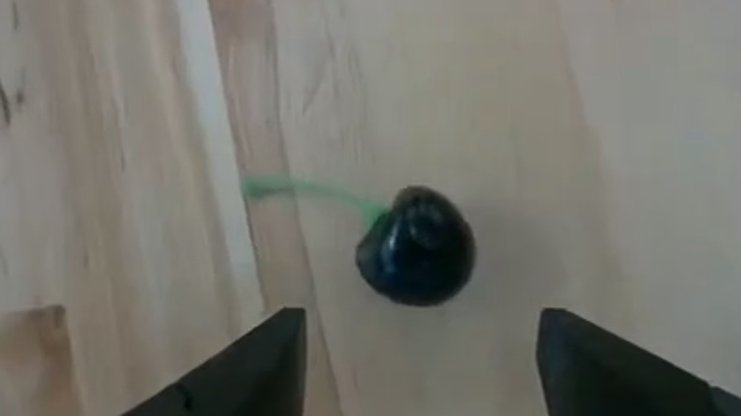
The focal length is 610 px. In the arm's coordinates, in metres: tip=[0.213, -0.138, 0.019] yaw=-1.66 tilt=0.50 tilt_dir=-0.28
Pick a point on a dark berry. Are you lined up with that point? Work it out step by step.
Dark berry: at (417, 245)
Spot straight below the gripper: (405, 335)
Gap right in the picture: about 0.000 m
Gap up in the picture: about 0.019 m
Picture right, in the arm's axes = (cos(yaw), sin(yaw)) = (cos(-1.66), sin(-1.66)) = (-0.089, -0.996)
Picture up, in the arm's axes = (-sin(yaw), cos(yaw)) = (0.996, -0.089)
Move = gap right * picture right + gap up * picture up = 0.000 * (-0.089, -0.996) + 0.019 * (0.996, -0.089) = (0.019, -0.002) m
New position = tip + move = (0.213, -0.138) + (0.019, -0.002) = (0.232, -0.140) m
Length of the move = sqrt(0.019^2 + (-0.002)^2) = 0.019 m
Lined up (within 0.02 m)? 0.019 < 0.02, so yes
